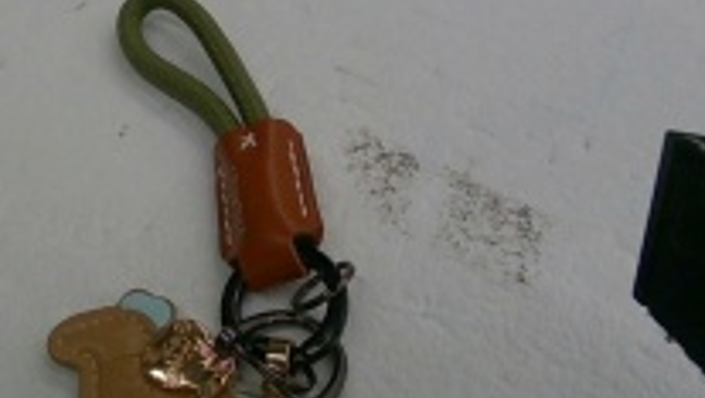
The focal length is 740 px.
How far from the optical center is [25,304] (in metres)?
0.158

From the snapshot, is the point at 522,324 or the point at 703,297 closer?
the point at 703,297

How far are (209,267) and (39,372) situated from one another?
43 mm

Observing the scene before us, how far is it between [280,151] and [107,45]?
0.074 m

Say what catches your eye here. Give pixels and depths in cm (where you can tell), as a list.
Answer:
- olive-loop keychain (236, 219): 16.5 cm
- rings (287, 345)

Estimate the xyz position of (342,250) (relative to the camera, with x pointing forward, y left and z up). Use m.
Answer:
(0.174, 0.003, -0.011)

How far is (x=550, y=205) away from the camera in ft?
0.611

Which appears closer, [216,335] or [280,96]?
[216,335]

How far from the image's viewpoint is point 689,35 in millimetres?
225

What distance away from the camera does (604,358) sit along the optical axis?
0.541 feet

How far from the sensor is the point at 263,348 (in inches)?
6.07

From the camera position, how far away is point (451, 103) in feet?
0.666

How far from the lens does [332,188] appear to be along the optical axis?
18.4 cm

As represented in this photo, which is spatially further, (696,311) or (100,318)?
(100,318)

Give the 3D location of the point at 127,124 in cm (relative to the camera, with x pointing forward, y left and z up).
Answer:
(19.0, 6.0, 2.0)

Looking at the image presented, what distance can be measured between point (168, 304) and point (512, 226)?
8.1 cm

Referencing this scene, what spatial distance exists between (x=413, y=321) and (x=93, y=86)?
0.350 ft

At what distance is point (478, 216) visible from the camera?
7.20 inches
